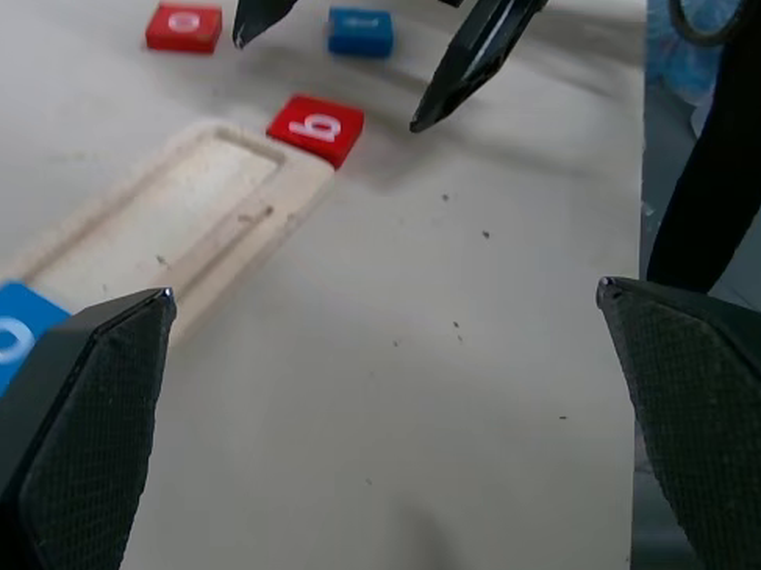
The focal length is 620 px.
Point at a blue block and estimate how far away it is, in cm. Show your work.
Position in the image: (360, 28)
Opposite edges: (326, 30), (392, 35)
Size in pixels = sqrt((392 - 326)^2 + (35 - 30)^2) = 66 px
Actual size: about 3.1 cm
Distance from the camera = focal length * actual size / size in pixels = 620 * 3.1 / 66 = 29.1 cm
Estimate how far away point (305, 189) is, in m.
0.22
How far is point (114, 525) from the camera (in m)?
0.07
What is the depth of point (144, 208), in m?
0.21
